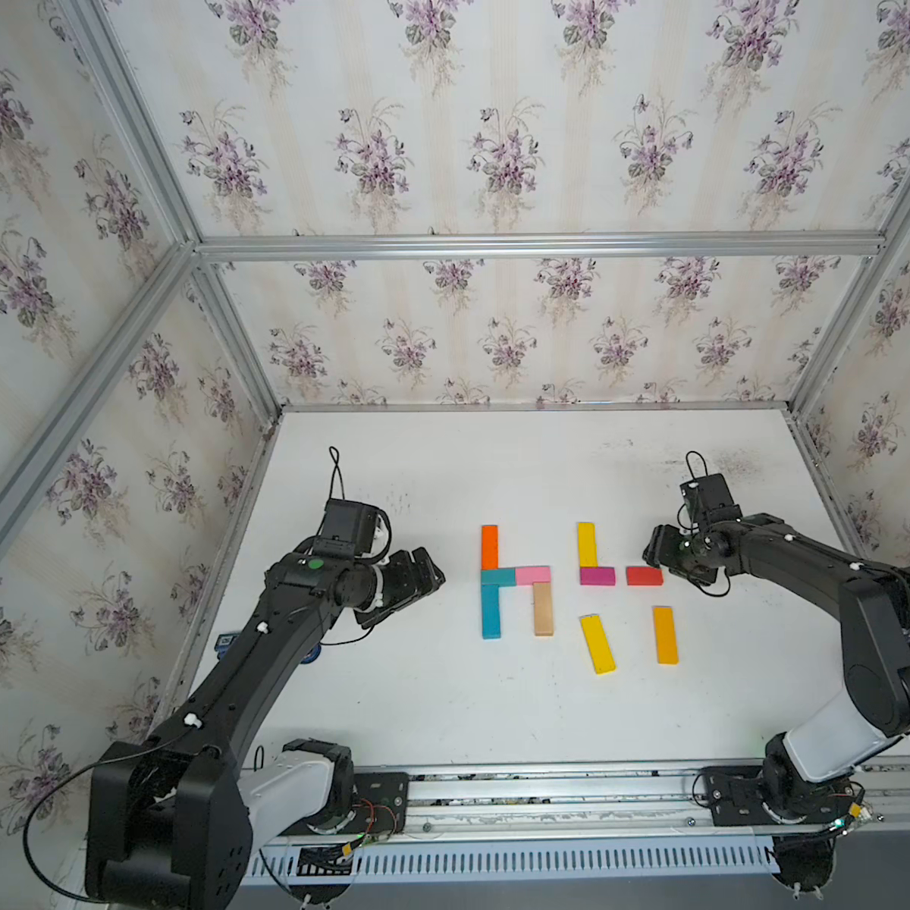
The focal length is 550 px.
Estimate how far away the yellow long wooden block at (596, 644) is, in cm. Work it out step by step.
Real size ≈ 9.5 cm
Endpoints: (587, 614), (606, 674)
Apparent size = sqrt((606 - 587)^2 + (674 - 614)^2) = 63 px
Distance from the camera = focal length * real size / apparent size = 550 * 9.5 / 63 = 82.9 cm
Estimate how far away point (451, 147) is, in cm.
87.3
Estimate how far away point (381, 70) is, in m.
0.80
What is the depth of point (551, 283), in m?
1.05
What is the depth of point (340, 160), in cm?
87.5
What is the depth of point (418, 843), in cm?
72.3
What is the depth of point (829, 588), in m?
0.53
